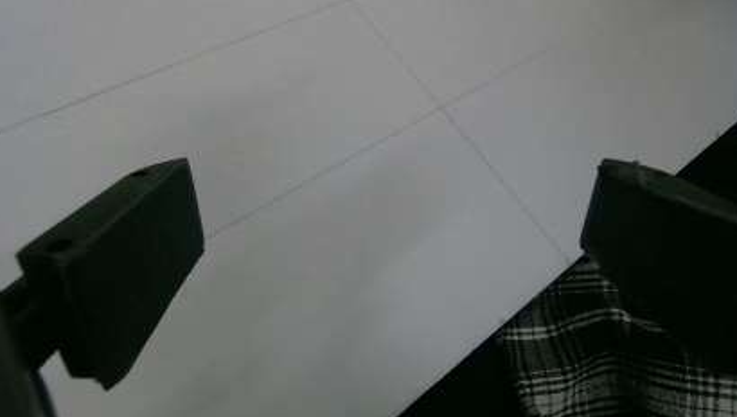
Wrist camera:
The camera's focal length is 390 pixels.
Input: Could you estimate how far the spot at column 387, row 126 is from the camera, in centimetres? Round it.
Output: I'd say 21 centimetres.
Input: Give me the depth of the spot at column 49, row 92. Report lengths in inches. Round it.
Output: 7 inches.
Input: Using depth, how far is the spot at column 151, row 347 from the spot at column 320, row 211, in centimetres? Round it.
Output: 9 centimetres
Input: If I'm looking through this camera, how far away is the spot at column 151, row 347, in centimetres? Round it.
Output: The camera is 15 centimetres from the spot at column 151, row 347.
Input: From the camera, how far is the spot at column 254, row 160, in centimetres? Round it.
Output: The camera is 19 centimetres from the spot at column 254, row 160.
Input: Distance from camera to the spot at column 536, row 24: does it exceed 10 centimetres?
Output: yep
